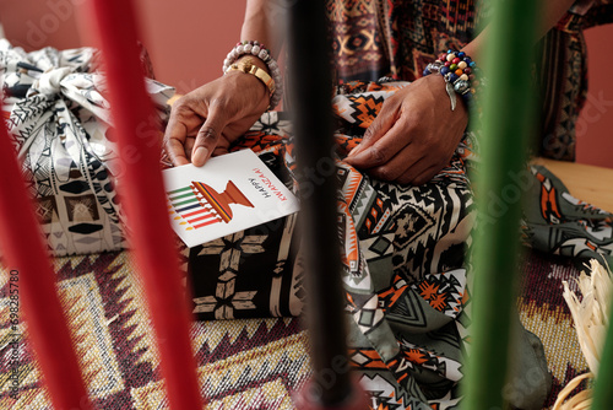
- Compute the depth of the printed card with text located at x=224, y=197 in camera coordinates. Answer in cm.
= 94.0
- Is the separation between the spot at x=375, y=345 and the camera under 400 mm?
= Nope.
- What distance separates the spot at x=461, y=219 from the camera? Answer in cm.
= 94.0
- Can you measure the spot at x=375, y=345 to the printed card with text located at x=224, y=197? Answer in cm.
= 23.2
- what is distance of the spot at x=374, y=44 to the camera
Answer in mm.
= 1232
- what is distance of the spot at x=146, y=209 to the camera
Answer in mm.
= 470
